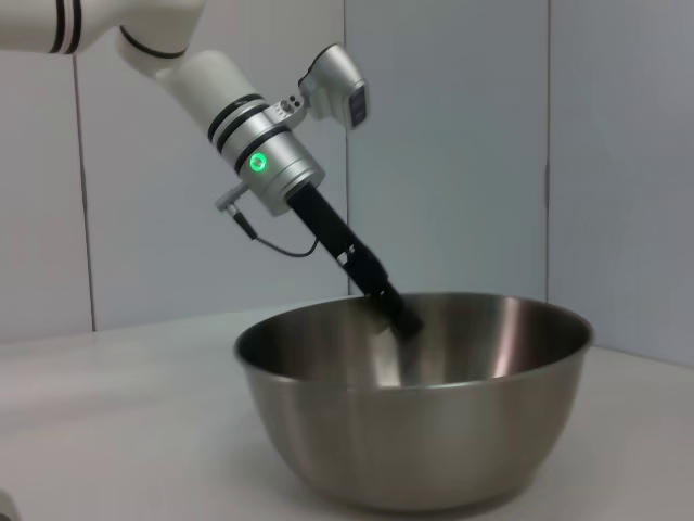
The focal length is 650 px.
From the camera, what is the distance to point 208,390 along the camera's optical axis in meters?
0.609

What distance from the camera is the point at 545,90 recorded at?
748 mm

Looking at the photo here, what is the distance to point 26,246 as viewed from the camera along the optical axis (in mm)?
820

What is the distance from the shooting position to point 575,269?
2.413 ft

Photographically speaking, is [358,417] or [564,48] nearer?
[358,417]

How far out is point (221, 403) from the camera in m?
0.573

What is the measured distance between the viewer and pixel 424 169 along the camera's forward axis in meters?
0.935

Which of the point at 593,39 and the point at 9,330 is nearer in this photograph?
the point at 593,39

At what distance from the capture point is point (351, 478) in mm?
357

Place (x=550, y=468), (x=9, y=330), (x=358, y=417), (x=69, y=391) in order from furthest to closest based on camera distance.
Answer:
(x=9, y=330) → (x=69, y=391) → (x=550, y=468) → (x=358, y=417)

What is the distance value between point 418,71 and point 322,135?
0.190 m

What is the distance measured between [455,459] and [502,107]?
561 mm

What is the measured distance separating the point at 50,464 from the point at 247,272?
54.3cm

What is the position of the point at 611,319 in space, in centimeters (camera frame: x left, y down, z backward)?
(-27.2, 6.1, -70.2)

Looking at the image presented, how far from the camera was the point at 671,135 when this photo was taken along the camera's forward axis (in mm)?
622

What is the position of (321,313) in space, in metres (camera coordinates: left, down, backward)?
(0.026, 0.040, -0.511)

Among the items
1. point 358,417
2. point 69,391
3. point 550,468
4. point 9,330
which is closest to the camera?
point 358,417

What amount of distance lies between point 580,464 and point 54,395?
1.508 feet

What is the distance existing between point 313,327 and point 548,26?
0.463m

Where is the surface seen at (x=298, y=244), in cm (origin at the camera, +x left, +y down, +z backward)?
(8.7, -2.7, -102.9)

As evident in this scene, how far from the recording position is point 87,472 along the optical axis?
445 millimetres

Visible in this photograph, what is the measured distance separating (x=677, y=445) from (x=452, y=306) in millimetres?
182

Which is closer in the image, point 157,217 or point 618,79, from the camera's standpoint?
point 618,79
